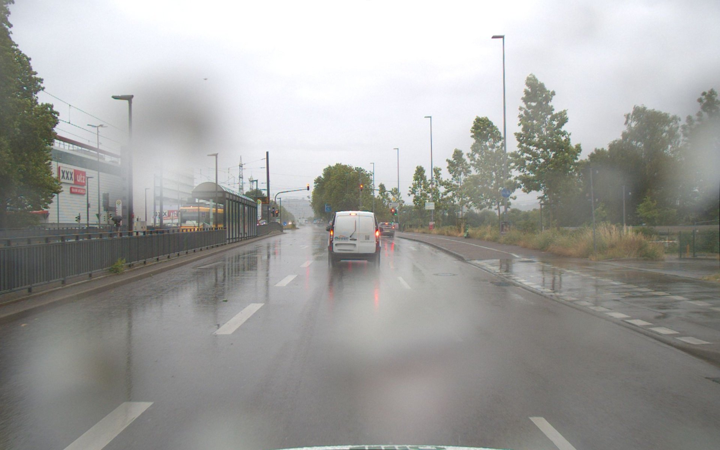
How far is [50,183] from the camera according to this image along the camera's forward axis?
69.9 metres

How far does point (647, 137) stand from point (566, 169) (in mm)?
51650

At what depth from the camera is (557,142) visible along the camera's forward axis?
99.8ft

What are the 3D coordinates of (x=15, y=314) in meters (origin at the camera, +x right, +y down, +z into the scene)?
(-5.19, 1.31, 8.99)

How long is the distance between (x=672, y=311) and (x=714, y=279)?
5.14 metres

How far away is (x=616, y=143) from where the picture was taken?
76.6m

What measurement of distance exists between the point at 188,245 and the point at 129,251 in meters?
7.41

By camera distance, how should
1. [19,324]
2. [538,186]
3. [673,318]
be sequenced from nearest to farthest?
1. [19,324]
2. [673,318]
3. [538,186]

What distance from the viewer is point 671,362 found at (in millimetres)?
6904

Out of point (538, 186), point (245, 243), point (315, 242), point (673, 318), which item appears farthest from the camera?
point (245, 243)

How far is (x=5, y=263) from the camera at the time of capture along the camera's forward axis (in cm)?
980

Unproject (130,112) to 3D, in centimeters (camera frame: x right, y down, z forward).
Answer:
(-658, -290, 1690)

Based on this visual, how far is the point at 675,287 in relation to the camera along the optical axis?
12955 millimetres

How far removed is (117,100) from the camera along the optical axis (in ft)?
56.1

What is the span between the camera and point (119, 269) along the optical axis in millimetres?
15022

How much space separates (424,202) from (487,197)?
27.2 m

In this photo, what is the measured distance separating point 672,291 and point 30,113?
179 feet

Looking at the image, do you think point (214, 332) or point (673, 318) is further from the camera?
point (673, 318)

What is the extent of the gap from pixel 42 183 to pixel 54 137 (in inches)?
853

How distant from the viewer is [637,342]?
7943 mm

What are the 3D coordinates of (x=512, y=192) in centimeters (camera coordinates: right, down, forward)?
(897, -170, 3698)

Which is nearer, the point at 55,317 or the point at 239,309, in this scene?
the point at 55,317
